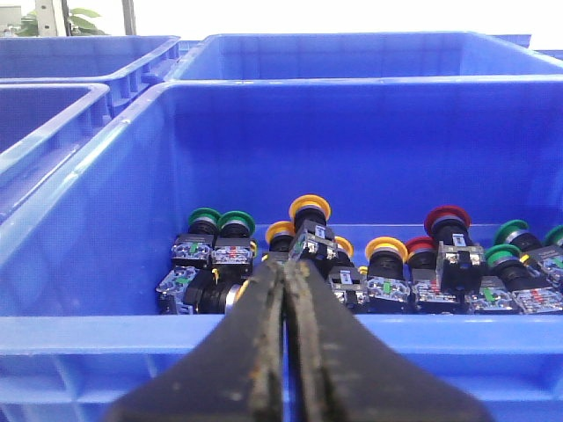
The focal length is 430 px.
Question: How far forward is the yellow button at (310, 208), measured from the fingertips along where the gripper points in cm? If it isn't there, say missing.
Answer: 27.1

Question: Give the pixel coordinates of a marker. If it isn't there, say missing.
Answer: missing

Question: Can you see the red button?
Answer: Yes.

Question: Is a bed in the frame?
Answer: No.

